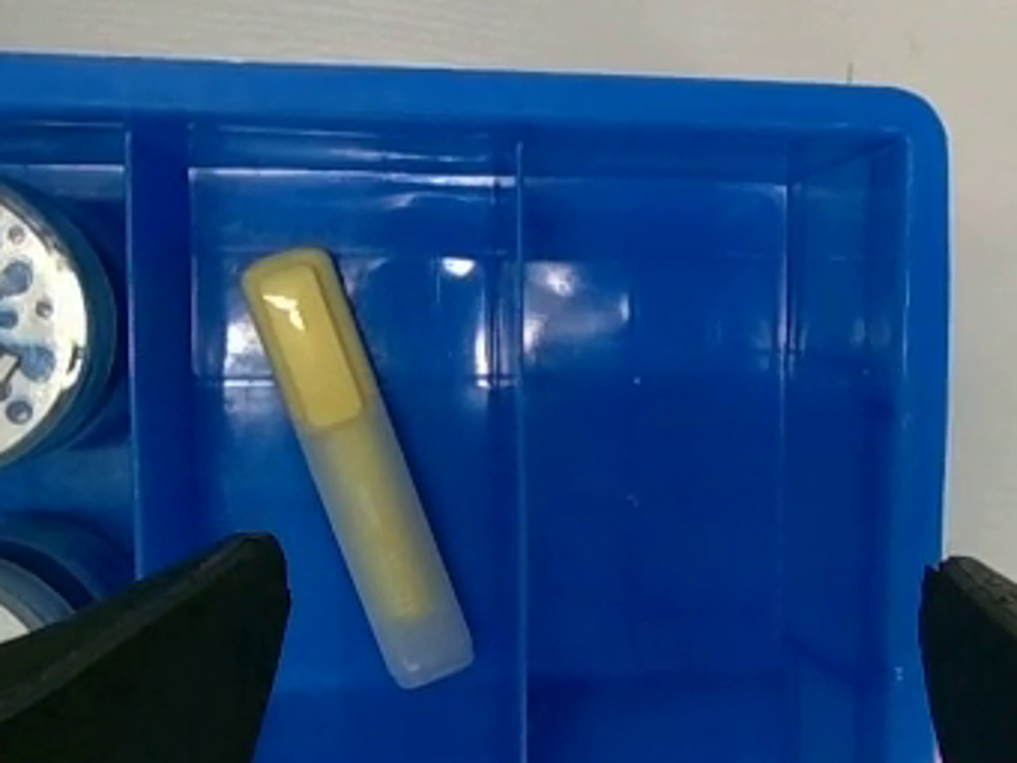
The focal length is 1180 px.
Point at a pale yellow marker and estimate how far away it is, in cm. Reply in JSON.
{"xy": [294, 291], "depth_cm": 29.3}
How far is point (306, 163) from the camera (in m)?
0.29
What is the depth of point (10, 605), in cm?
23.7
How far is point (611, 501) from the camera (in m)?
0.33
